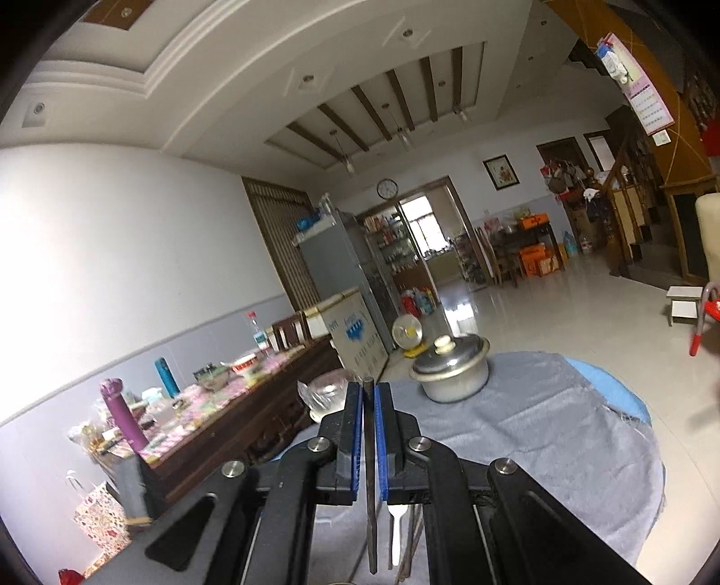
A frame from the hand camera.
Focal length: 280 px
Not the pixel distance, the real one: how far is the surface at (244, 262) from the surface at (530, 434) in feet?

8.2 feet.

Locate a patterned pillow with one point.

Patterned pillow not visible.

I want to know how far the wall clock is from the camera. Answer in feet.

14.8 feet.

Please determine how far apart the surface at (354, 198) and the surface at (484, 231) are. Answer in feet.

7.8 feet.

